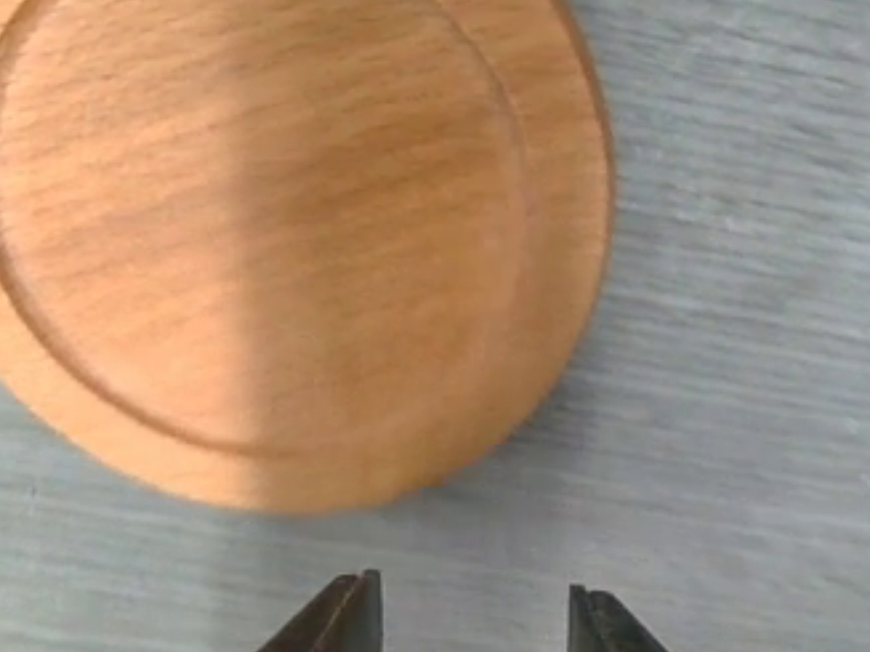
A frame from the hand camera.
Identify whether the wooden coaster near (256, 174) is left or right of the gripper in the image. left
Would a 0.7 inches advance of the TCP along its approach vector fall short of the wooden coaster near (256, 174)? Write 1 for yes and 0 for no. 1
